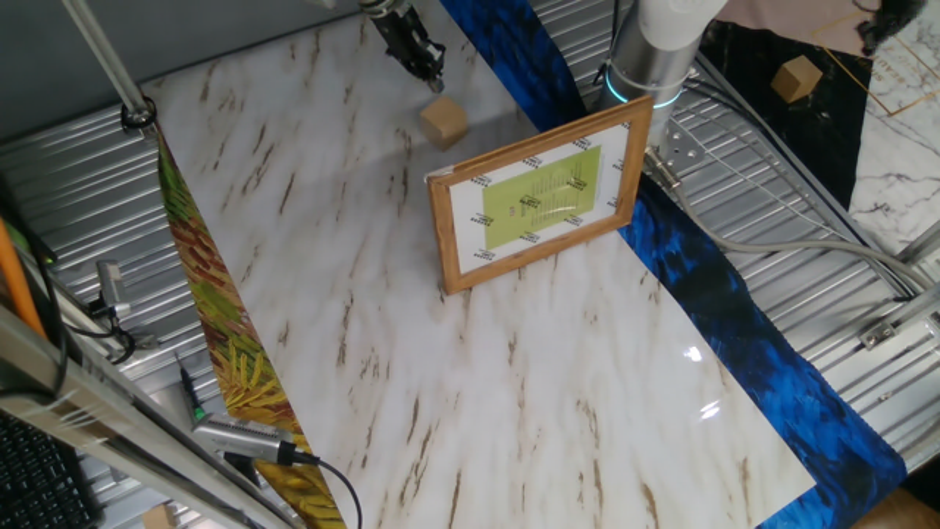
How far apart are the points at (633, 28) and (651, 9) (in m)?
0.065
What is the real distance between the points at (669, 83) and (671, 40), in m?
0.090
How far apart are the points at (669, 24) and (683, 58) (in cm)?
8.1
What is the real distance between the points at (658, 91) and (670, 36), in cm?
11.3
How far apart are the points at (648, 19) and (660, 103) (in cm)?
17.5
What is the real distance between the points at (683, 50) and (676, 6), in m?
0.090
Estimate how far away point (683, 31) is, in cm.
93.5
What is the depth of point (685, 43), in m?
0.959
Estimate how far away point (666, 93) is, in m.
1.053
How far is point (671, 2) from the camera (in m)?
0.891
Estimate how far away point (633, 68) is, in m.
1.019
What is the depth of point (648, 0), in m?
0.898
